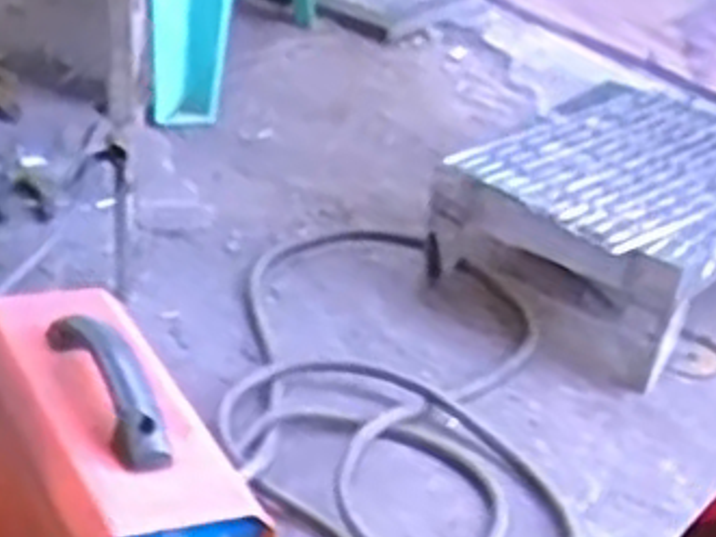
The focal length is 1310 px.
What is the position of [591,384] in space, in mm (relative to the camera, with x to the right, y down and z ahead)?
(230, 115, 1322)

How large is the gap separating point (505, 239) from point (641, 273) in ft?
0.504

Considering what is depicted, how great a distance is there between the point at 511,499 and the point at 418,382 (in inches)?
7.06

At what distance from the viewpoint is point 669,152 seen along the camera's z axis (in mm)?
1444

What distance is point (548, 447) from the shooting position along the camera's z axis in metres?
1.216

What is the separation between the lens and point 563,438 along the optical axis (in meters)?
1.234

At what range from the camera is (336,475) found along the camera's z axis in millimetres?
1134

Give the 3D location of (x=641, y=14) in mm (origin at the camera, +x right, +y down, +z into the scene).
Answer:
(377, -338, 1831)

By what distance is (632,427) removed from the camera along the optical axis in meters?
1.263

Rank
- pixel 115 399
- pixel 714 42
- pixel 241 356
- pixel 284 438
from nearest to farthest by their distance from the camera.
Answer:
pixel 115 399
pixel 284 438
pixel 241 356
pixel 714 42

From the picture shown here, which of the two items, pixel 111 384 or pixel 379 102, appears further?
pixel 379 102

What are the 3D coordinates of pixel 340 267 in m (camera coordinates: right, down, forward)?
(-0.020, -0.001, 1.463)

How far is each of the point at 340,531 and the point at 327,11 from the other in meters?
1.221

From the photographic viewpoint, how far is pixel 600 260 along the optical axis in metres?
1.309

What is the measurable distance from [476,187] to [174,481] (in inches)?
24.90

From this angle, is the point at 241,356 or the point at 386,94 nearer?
the point at 241,356

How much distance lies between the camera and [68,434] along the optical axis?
871mm

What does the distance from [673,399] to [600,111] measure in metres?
0.384

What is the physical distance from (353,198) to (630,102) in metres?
0.337

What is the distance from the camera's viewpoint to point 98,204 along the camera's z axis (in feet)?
4.885

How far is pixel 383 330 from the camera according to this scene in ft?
4.458

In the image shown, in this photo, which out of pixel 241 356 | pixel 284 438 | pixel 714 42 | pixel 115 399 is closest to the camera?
pixel 115 399

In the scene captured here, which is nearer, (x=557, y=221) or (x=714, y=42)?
(x=557, y=221)
